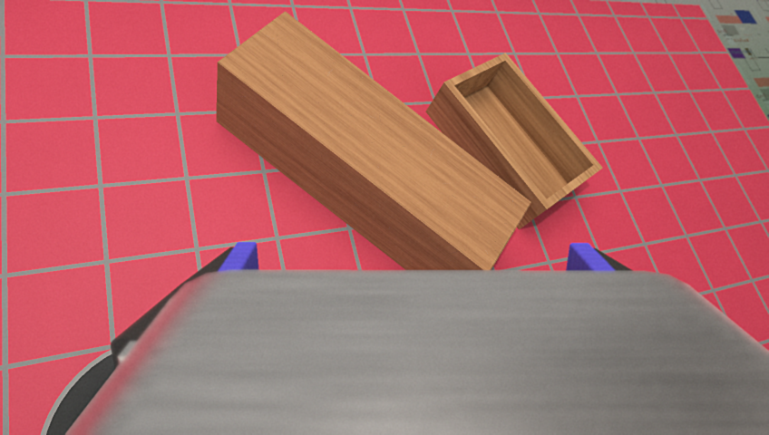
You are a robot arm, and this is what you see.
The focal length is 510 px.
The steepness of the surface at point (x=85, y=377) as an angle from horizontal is 85 degrees.
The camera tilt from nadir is 30 degrees.
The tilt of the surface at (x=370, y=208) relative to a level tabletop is 90 degrees.
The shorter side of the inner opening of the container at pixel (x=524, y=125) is 6 cm.
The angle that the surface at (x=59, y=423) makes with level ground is 85 degrees.
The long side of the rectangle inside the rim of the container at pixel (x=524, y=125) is 11 cm.
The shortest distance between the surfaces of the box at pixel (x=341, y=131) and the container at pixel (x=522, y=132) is 3 cm.
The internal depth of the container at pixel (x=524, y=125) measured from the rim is 3 cm.
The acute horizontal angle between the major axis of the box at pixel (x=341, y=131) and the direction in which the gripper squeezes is 35 degrees.
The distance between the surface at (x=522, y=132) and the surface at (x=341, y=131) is 19 cm.
